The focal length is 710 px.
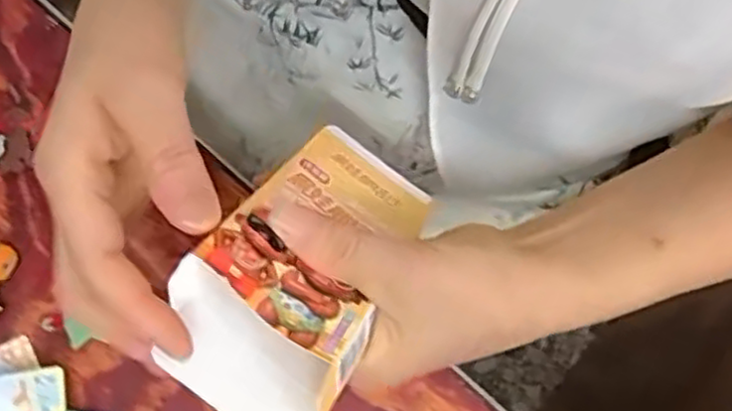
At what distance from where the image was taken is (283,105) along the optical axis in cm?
46.9

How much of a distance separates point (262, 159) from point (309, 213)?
19.0cm

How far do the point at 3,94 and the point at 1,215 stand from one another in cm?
7.2

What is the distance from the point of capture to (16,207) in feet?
1.222

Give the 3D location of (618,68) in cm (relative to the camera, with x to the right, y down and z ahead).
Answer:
(9.0, -5.1, 27.6)

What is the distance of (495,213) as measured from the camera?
0.444 meters

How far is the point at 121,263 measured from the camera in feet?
0.793

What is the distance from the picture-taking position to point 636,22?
0.251 metres

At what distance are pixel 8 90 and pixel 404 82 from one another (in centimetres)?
22.6

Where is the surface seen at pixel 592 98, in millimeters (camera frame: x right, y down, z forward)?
(90, -44, 305)

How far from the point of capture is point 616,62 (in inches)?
10.62

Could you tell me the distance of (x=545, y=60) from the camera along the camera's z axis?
0.912 feet

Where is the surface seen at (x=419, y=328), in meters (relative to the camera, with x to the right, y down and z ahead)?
(0.019, 0.047, 0.288)

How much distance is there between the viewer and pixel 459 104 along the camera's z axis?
0.344 m

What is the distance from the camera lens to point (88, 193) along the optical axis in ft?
0.794
